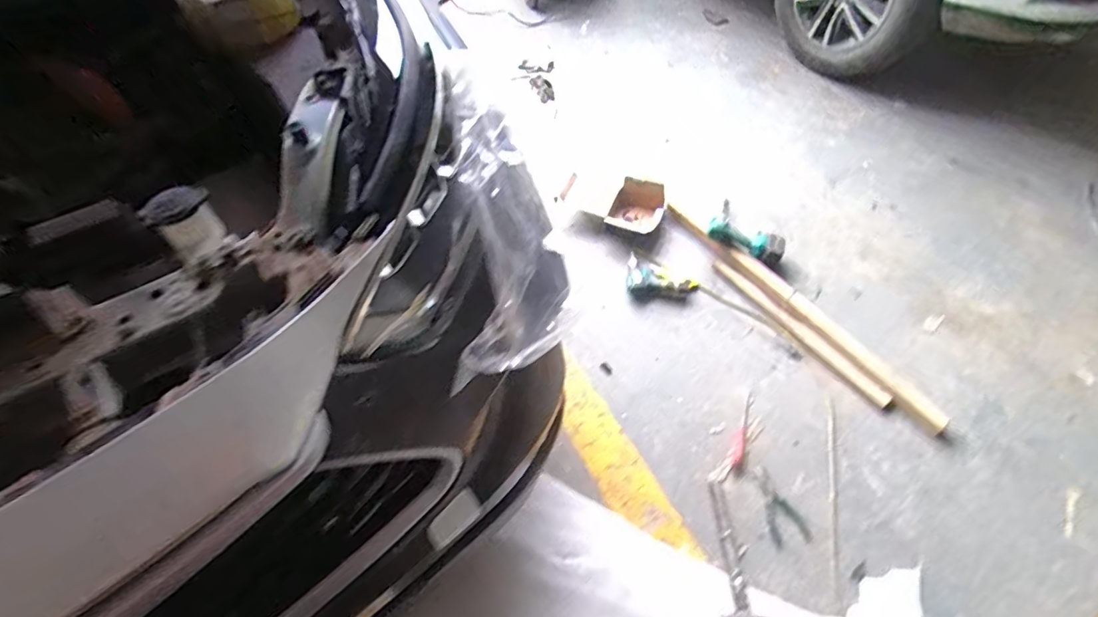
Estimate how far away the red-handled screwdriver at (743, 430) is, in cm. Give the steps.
Edge pixels: (752, 393), (737, 475)
Real size across the line of sight ~ 22.9 cm
Apparent size = sqrt((752 - 737)**2 + (475 - 393)**2) = 83 px
Focal length ~ 520 px
Distance from the camera = focal length * real size / apparent size = 520 * 22.9 / 83 = 143.5 cm
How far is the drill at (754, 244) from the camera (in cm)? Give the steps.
Edge pixels: (714, 217), (780, 260)
Real size across the line of sight ~ 26.7 cm
Apparent size = sqrt((780 - 714)**2 + (260 - 217)**2) = 79 px
Distance from the camera = focal length * real size / apparent size = 520 * 26.7 / 79 = 175.7 cm
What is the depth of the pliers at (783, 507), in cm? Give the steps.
Edge pixels: (765, 468), (804, 541)
Real size across the line of sight ~ 20.8 cm
Apparent size = sqrt((804 - 765)**2 + (541 - 468)**2) = 83 px
Distance from the camera = focal length * real size / apparent size = 520 * 20.8 / 83 = 130.3 cm
